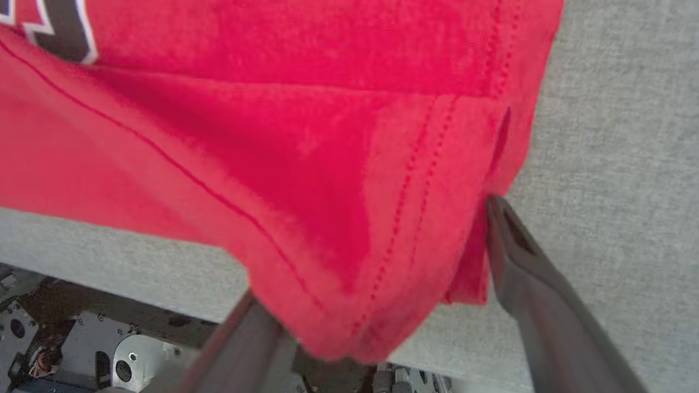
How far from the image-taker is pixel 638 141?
0.291 feet

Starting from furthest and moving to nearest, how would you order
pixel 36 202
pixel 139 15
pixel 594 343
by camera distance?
pixel 36 202 > pixel 139 15 > pixel 594 343

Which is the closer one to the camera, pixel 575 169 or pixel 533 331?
pixel 533 331

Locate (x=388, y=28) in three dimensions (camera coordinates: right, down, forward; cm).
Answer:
(1.1, -4.6, 9.7)

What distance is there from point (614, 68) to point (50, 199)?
0.645 feet

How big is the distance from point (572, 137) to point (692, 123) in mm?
31

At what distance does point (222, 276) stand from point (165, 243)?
0.085 feet

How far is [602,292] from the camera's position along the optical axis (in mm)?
103

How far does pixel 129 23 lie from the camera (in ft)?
0.393

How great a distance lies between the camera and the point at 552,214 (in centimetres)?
10.1

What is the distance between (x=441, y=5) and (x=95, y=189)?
0.135 m

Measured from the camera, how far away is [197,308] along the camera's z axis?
0.520 feet

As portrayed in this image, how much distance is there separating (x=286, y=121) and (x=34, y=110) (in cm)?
10.1

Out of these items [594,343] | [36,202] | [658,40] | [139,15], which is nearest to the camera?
[594,343]

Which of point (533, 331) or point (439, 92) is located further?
point (439, 92)

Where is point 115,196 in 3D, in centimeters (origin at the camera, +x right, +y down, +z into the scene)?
(-8.3, 0.0, 14.0)

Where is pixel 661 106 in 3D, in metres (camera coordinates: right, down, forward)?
(0.083, -0.024, 0.085)

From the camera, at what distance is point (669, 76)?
0.083 metres

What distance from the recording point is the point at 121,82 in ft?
0.402

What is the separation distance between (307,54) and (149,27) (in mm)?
54

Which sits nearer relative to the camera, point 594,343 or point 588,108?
point 594,343

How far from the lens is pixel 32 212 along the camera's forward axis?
6.09 inches

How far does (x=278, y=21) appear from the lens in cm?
10.6
